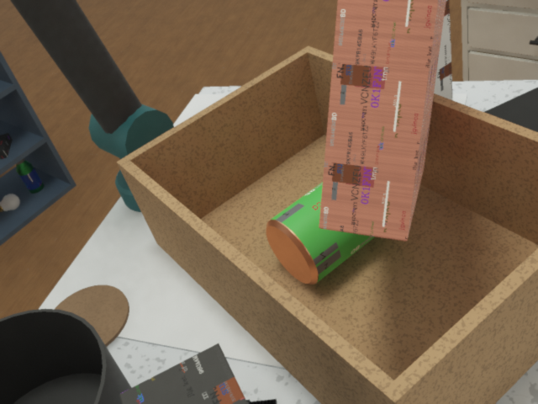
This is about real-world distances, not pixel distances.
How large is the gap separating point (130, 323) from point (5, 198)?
139.9 centimetres

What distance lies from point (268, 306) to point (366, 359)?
0.102 metres

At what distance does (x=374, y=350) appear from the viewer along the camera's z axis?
0.525 meters

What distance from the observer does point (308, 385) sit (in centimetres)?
50.5

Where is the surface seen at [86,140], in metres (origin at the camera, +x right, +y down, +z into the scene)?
(-0.630, -0.210, 2.111)

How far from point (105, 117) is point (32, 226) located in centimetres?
127.4

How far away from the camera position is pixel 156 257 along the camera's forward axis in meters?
0.680

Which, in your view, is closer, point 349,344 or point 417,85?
point 417,85

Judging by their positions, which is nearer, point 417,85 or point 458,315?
point 417,85

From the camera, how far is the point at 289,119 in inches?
28.57

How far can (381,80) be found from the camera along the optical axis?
376mm

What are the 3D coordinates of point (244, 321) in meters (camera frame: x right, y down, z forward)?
(-0.023, 0.110, 0.562)

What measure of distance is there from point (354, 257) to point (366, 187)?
0.223m

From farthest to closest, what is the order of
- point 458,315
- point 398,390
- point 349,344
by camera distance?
point 458,315, point 349,344, point 398,390

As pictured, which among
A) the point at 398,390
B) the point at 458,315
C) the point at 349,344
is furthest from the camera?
the point at 458,315

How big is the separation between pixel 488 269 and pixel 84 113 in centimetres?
195.6

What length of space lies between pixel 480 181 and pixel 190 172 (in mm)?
300

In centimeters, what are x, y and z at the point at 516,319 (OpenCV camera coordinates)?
(17.1, 8.1, 42.2)

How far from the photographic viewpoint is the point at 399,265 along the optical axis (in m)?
0.589

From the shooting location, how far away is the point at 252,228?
675mm

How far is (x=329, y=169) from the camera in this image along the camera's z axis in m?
0.401

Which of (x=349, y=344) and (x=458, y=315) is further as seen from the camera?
(x=458, y=315)

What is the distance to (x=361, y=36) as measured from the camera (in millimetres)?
373
